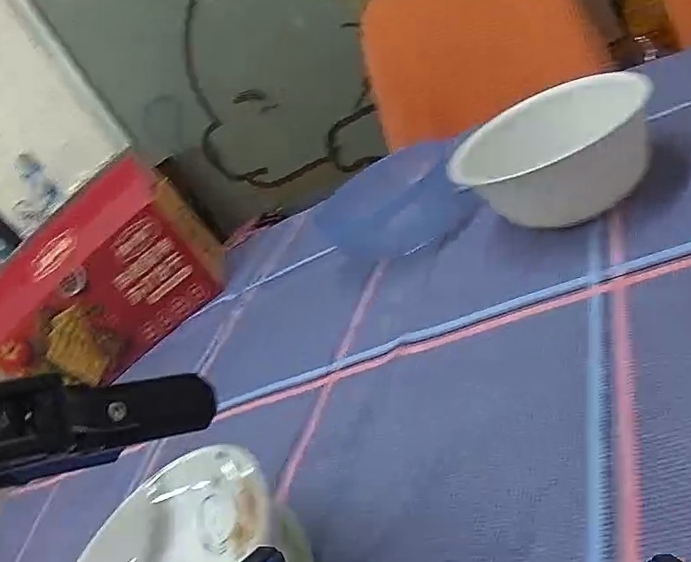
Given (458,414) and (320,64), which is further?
(320,64)

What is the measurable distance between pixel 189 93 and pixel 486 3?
42.07 inches

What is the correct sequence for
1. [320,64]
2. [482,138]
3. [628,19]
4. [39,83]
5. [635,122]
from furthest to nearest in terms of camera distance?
[39,83]
[320,64]
[628,19]
[482,138]
[635,122]

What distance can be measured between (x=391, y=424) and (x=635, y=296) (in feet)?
0.379

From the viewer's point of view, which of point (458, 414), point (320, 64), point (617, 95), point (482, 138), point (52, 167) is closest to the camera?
point (458, 414)

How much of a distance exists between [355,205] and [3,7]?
1848 millimetres

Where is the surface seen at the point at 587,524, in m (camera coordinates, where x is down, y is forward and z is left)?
(0.071, 0.176, -0.070)

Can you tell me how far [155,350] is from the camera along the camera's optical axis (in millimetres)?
591

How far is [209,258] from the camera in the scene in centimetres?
63.8

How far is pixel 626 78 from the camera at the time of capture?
315mm

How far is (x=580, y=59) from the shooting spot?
80.8 centimetres

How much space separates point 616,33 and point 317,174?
900mm

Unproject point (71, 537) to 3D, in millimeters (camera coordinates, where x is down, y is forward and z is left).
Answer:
(162, 401, 194)

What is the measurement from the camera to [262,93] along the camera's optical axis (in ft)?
5.481

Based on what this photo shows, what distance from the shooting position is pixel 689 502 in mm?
159

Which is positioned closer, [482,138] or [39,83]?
[482,138]

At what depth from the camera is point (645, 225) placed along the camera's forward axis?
0.283 m

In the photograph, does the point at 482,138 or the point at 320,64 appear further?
the point at 320,64

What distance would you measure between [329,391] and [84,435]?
0.577 ft

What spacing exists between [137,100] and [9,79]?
53.0 cm

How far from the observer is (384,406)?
11.54 inches

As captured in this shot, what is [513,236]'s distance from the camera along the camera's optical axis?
1.145 ft

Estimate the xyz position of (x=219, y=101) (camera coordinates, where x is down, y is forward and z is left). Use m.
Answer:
(-0.484, 1.719, 0.347)
